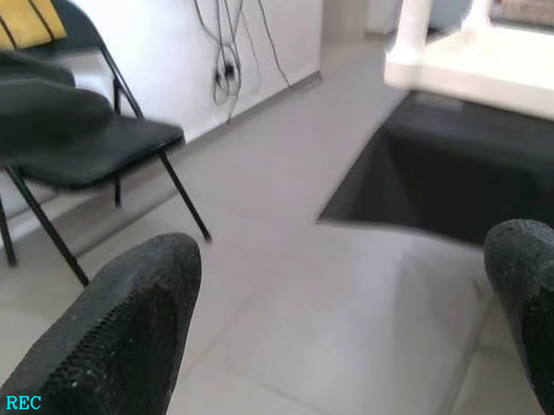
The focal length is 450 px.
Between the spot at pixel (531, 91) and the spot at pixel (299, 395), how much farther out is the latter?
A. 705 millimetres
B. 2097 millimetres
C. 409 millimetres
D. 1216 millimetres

C

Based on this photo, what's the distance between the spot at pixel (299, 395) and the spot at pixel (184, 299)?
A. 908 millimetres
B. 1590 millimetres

A

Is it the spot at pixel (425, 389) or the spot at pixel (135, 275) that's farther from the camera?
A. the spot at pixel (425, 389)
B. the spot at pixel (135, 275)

A

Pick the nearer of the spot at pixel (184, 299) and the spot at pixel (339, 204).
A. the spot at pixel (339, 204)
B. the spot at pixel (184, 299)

B

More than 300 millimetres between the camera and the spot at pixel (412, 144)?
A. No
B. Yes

B

